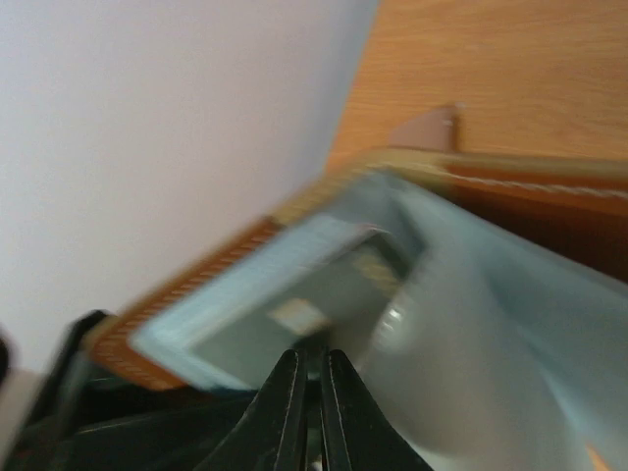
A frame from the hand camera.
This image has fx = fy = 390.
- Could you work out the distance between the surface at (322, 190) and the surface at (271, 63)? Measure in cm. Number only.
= 53.2
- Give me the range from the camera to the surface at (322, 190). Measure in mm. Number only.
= 77
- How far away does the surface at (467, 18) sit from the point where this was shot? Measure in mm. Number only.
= 397
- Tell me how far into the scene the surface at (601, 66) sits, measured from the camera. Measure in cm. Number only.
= 28.6
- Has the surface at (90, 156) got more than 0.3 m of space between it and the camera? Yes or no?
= yes
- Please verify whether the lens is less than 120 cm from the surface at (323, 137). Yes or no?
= yes
